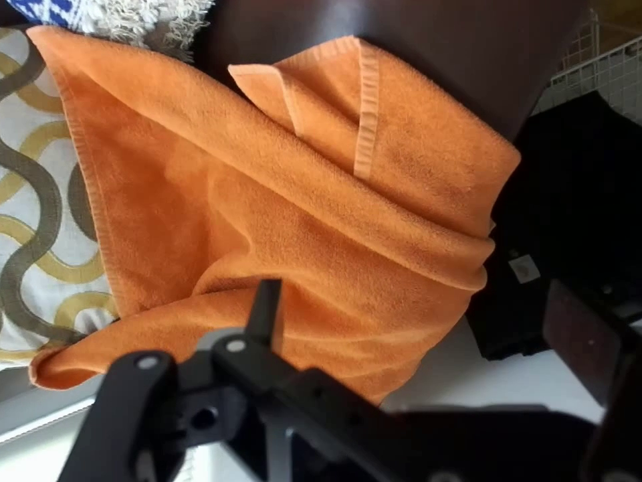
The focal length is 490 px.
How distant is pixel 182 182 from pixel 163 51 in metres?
0.140

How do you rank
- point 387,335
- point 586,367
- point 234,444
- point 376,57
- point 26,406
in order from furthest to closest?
point 26,406, point 387,335, point 376,57, point 586,367, point 234,444

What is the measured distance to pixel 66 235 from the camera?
1.769 feet

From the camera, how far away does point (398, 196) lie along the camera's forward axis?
0.418 m

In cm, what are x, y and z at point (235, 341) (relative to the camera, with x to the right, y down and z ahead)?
(-2.0, 2.4, 11.5)

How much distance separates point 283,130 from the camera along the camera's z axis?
0.430 metres

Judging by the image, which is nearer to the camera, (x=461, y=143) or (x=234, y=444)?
(x=234, y=444)

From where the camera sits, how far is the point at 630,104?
97.2cm

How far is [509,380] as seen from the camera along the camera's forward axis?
2.472ft

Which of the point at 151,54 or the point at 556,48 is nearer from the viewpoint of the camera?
the point at 556,48

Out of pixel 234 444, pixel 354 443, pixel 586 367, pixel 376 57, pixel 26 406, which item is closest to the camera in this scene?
pixel 354 443

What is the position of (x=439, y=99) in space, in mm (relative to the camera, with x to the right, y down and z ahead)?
(93, -111, 385)

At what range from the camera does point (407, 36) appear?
392 millimetres

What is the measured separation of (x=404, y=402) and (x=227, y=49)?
0.580 m

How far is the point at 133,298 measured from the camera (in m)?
0.521

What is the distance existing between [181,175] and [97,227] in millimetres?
106

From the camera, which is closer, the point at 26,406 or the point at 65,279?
the point at 65,279

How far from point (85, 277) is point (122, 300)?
0.212ft

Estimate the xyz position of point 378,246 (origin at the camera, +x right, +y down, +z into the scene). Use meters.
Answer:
(0.050, 0.005, 0.429)

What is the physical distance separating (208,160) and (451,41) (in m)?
0.277

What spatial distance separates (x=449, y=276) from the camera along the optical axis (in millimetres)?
448

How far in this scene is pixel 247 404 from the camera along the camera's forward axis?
0.106m

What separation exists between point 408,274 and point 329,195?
103mm
